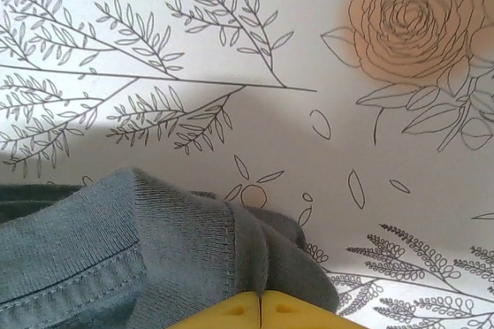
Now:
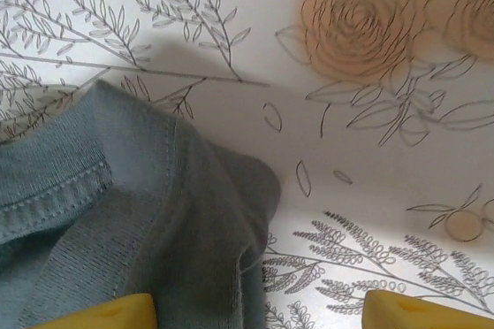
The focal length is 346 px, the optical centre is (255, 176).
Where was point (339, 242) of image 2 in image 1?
[398, 257]
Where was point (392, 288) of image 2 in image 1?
[459, 305]
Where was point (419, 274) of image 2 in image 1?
[488, 289]
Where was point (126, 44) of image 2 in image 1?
[156, 52]
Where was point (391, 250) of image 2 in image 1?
[455, 264]
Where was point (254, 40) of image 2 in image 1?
[298, 43]
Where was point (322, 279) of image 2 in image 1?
[380, 299]
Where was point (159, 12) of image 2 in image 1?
[192, 18]
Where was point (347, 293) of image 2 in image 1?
[409, 312]
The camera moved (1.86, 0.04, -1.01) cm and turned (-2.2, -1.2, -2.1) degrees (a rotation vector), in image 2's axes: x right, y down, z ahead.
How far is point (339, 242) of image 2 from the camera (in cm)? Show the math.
In image 1: (398, 257)
Lens distortion: small
Without the rotation = (398, 257) rotated by (2.2, 1.2, 2.1) degrees = (402, 249)
Disparity in x = 402 - 339 = 63 px
Pixels from centre = 402 - 255 = 147 px
Depth = (focal length · move right - pixels from centre · move ahead) / disparity = (346 · 1.86 - 147 · (-1.01)) / 63 = (643.56 - (-148.47)) / 63 = 792.03 / 63 = 12.6 cm
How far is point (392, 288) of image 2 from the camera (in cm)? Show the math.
In image 1: (459, 305)
Lens distortion: small
Without the rotation = (459, 305) rotated by (2.2, 1.2, 2.1) degrees = (461, 299)
Disparity in x = 461 - 392 = 69 px
Pixels from centre = 461 - 255 = 206 px
Depth = (focal length · move right - pixels from centre · move ahead) / disparity = (346 · 1.86 - 206 · (-1.01)) / 69 = (643.56 - (-208.06)) / 69 = 851.62 / 69 = 12.3 cm
